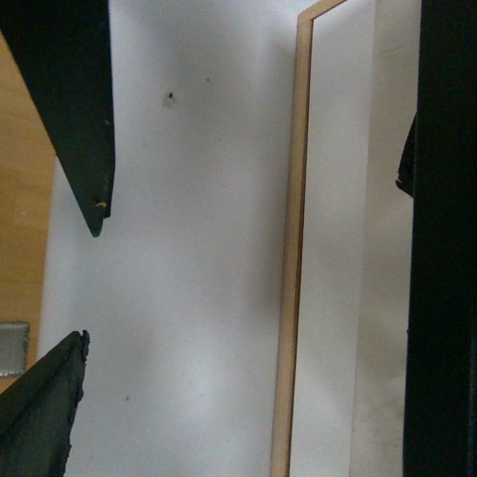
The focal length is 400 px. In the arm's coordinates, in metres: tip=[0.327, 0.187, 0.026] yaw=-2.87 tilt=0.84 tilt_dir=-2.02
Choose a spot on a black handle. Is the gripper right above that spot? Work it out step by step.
Black handle: pixel (457, 299)
Where the gripper would land: (62, 297)
Error right in the picture ≈ 0.021 m
Error up in the picture ≈ 0.011 m
Picture right, in the arm's axes = (cos(yaw), sin(yaw)) = (cos(-2.87), sin(-2.87)) = (-0.963, -0.268)
Picture up, in the arm's axes = (-sin(yaw), cos(yaw)) = (0.268, -0.963)
Move = error right × picture right + error up × picture up = 0.021 × (-0.963, -0.268) + 0.011 × (0.268, -0.963) = (-0.017, -0.016) m
Goal = tip + move = (0.327, 0.187) + (-0.017, -0.016) = (0.310, 0.171) m
Distance to move = √((-0.017)² + (-0.016)²) = 0.023 m
Lined up (within 0.02 m)? 0.023 ≥ 0.02, so no
